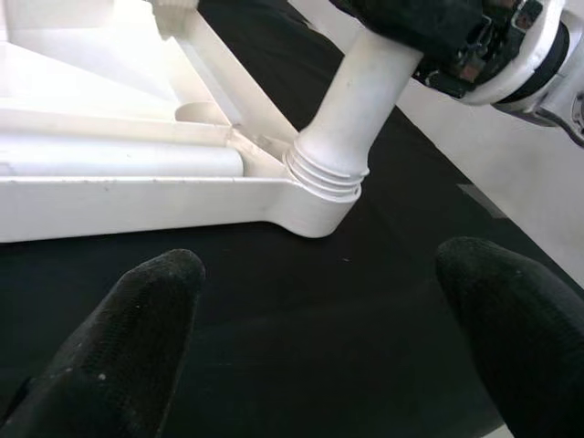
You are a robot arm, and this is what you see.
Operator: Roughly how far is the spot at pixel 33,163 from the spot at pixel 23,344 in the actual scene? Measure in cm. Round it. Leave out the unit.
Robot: 7
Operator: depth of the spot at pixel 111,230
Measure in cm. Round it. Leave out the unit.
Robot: 18
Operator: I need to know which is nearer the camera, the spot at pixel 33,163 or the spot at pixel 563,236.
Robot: spot at pixel 33,163
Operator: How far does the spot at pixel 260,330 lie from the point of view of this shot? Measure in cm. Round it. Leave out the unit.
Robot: 18
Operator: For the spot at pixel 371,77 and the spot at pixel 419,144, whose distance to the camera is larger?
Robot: spot at pixel 419,144
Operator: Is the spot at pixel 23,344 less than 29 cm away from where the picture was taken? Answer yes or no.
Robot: Yes.
